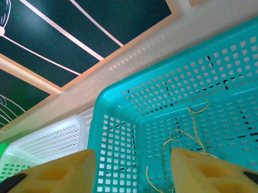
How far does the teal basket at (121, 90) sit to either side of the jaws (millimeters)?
left: 16 mm
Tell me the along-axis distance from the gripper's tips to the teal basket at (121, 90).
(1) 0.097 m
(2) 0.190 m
(2)
